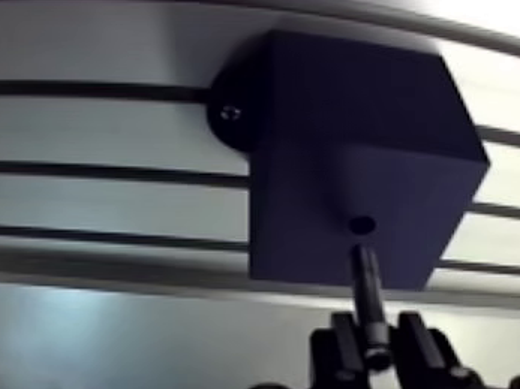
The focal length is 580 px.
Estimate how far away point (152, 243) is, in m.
0.320
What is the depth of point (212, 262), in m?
0.332
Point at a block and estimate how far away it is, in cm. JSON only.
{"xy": [348, 124], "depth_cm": 18.3}
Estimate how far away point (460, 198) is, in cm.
19.5
